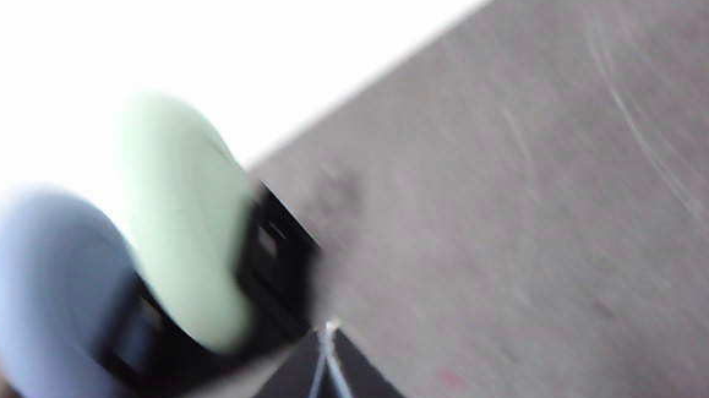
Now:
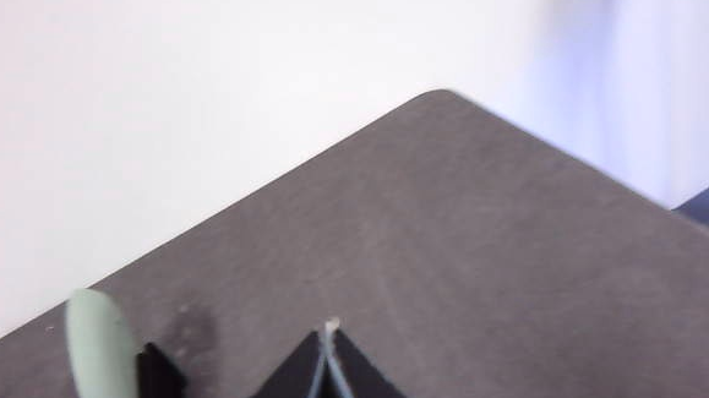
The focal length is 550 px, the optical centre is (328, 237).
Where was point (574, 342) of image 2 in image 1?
out of view
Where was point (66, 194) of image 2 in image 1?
[211, 44]
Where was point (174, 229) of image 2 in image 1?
[337, 90]
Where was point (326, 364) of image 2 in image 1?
on the gripper
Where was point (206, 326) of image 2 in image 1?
[352, 187]
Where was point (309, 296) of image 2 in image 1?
[494, 134]
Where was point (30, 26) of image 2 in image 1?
out of view
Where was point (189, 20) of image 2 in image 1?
out of view
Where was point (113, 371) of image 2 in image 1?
[176, 194]
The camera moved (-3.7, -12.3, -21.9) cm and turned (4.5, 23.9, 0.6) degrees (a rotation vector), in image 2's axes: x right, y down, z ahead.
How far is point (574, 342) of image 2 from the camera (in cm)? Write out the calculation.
In image 1: out of view, so can't triangulate
Depth ≈ 51.9 cm
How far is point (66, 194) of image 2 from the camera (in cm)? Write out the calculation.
In image 1: (211, 44)
Lens distortion: small
Without the rotation = (211, 44) rotated by (-4.5, -23.9, -0.6) degrees = (-65, 61)
Disparity in y = 61 - 194 = -133 px
Pixels from centre = 61 - 237 = -176 px
Depth = (focal length · move down - pixels from centre · move ahead) / disparity = (550 · (-12.3) - (-176) · (-21.9)) / (-133) = (-6765 - 3854.4) / (-133) = -10619.4 / (-133) = 79.8 cm
